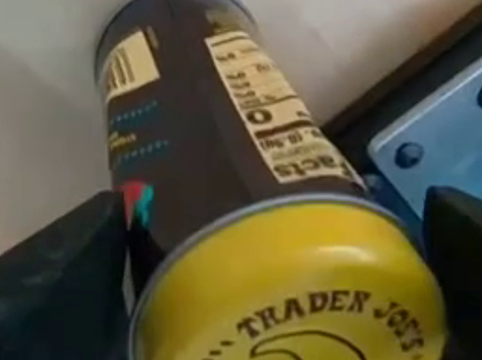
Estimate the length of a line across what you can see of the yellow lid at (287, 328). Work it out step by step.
Physical size ≈ 4.5 cm
Endpoints: (135, 332), (443, 325)
Size in the image = √((443 - 135)² + (332 - 325)²) = 308 px
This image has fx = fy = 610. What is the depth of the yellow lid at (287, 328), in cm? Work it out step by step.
Depth = focal length × physical size / size in the image = 610 × 4.5 / 308 = 8.9 cm
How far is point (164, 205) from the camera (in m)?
0.097
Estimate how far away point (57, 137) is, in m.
0.187
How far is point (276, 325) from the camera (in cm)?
8.3
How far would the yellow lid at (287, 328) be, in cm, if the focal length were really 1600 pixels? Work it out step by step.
Depth = focal length × physical size / size in the image = 1600 × 4.5 / 308 = 23.4 cm
